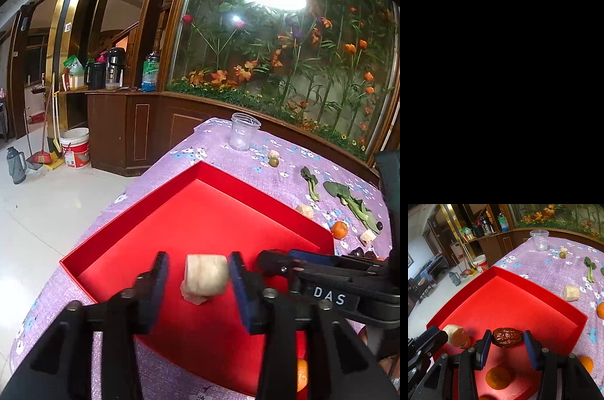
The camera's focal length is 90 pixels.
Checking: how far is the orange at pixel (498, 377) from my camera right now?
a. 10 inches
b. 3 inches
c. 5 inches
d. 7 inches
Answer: b
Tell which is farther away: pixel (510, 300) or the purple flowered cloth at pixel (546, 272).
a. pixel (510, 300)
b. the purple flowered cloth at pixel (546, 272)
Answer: b
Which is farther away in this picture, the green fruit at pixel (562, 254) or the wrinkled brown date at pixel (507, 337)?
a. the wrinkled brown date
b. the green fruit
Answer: b
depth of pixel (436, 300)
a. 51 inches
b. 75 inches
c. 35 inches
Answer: b
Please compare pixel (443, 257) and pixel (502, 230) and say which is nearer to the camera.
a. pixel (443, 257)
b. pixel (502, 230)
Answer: b
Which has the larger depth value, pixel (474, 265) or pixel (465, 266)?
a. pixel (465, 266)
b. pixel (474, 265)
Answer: a
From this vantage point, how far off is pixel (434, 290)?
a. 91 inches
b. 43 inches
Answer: a
